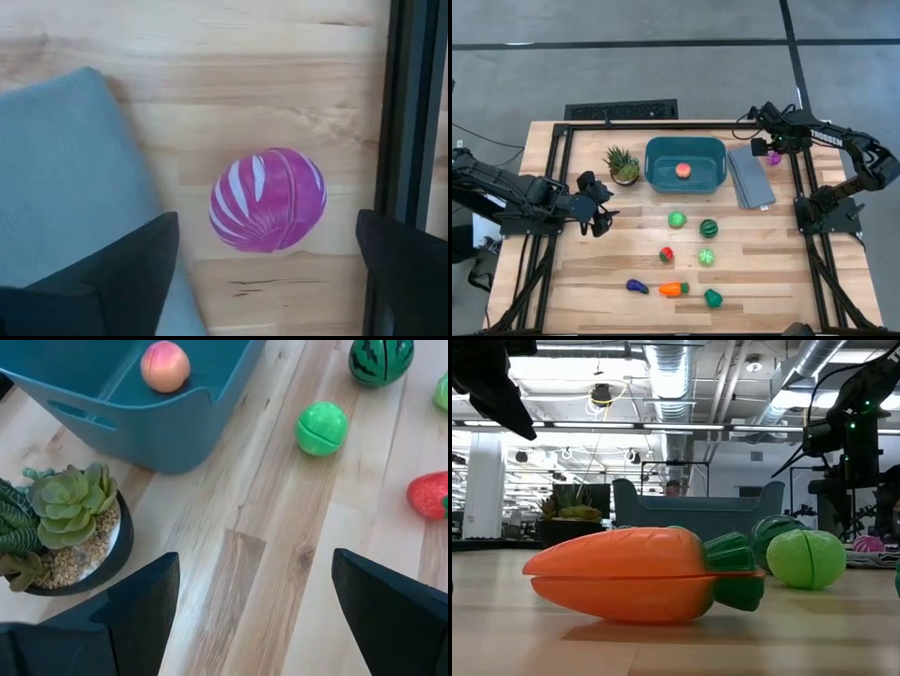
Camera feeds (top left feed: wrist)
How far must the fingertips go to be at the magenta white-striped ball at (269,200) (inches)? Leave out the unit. 0.6
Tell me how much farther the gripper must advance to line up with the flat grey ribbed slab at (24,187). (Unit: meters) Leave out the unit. 0.027
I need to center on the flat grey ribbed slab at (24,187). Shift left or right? left
